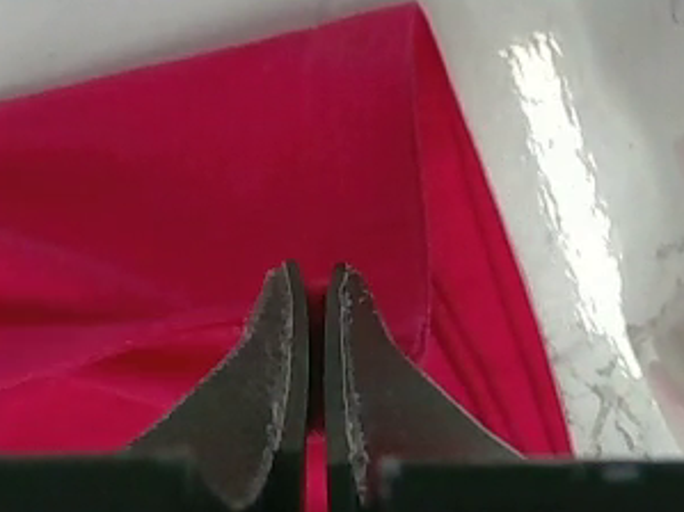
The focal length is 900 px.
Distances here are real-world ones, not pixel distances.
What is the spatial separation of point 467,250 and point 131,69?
0.100m

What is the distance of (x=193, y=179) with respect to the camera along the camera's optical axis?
0.233m

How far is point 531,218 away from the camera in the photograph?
0.236m

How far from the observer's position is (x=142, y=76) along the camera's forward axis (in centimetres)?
23.1

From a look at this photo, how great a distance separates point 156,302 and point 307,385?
0.145 m

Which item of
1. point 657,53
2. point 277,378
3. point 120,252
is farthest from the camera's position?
point 120,252

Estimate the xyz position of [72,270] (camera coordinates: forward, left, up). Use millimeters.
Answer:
(238, 72, -4)

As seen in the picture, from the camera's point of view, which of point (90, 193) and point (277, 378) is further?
point (90, 193)

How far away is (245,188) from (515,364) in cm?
8.6

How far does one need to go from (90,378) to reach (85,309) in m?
0.025

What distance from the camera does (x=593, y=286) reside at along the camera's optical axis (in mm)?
241

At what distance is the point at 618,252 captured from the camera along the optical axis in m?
0.237

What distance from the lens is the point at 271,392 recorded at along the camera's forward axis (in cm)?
9.6

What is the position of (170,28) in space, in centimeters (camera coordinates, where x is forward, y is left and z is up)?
(22.8, 4.5, 5.9)

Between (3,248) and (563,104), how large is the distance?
0.496 ft

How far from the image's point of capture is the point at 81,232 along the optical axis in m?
0.239

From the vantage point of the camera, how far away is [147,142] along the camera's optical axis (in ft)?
0.763

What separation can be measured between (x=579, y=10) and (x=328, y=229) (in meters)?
0.084

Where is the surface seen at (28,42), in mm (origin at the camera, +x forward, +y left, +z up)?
(233, 84, 57)

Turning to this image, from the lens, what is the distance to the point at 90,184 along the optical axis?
0.236 metres

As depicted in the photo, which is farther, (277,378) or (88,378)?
(88,378)

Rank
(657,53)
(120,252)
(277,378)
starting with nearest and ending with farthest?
(277,378), (657,53), (120,252)
